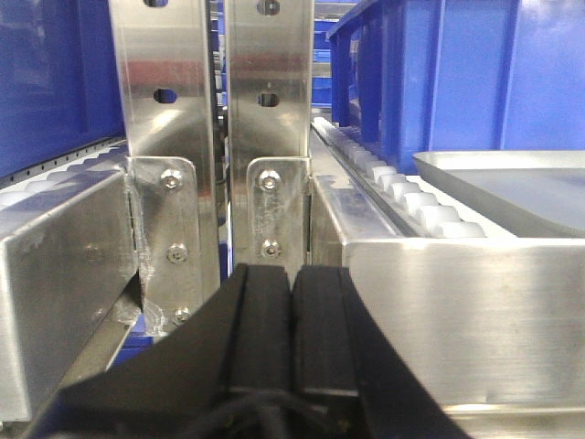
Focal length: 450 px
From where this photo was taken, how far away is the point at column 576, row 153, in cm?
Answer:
39.1 cm
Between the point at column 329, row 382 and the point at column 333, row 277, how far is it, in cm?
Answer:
3.7 cm
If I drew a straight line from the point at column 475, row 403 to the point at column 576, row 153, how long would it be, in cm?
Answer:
30.2 cm
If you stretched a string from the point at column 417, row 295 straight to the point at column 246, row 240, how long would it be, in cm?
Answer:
12.5 cm
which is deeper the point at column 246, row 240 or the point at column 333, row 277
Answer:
The point at column 246, row 240
